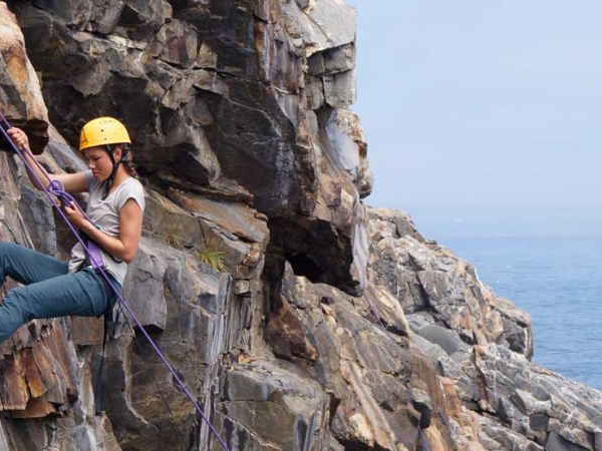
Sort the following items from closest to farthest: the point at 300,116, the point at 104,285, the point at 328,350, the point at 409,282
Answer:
the point at 104,285
the point at 300,116
the point at 328,350
the point at 409,282

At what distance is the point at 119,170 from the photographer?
14.2 m

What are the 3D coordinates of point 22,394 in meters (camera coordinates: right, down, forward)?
(-3.39, 2.06, 14.68)

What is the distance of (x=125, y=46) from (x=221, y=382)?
21.3 ft

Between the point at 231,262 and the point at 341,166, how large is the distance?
755 cm

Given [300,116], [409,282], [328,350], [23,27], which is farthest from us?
[409,282]

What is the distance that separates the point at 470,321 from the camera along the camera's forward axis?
205 ft

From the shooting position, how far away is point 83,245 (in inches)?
539

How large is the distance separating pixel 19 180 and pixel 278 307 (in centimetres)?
1290

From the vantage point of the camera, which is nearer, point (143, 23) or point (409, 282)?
point (143, 23)

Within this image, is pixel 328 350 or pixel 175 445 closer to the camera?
pixel 175 445

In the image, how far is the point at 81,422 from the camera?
16462 millimetres

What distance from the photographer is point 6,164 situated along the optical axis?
15.9m

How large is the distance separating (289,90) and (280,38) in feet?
3.57

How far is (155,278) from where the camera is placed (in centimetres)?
2043

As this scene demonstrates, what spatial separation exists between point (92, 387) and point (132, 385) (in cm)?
200

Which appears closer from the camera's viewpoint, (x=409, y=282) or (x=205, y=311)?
(x=205, y=311)

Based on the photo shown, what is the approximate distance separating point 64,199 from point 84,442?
3.94 m

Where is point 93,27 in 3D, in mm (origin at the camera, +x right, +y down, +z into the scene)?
(-3636, -3479, 21094)

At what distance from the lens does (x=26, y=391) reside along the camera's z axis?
14.8 metres

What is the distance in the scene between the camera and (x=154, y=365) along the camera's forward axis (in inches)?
819

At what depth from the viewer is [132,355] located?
20.6m

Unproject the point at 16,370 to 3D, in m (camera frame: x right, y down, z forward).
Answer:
(-3.46, 1.77, 14.67)
